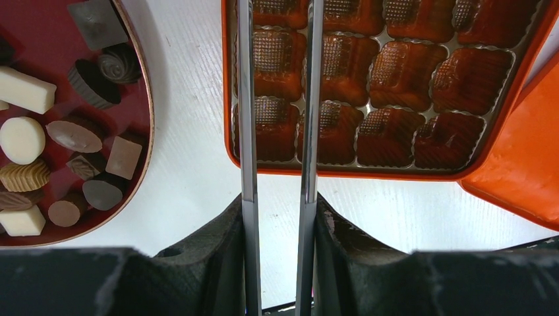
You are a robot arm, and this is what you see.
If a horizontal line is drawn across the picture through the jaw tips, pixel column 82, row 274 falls below it.
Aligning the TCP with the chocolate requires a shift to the left.
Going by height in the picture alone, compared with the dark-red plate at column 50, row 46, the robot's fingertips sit lower.
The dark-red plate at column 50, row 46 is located 19.4 cm from the end effector's fingertips.
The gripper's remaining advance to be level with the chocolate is 7.0 cm.
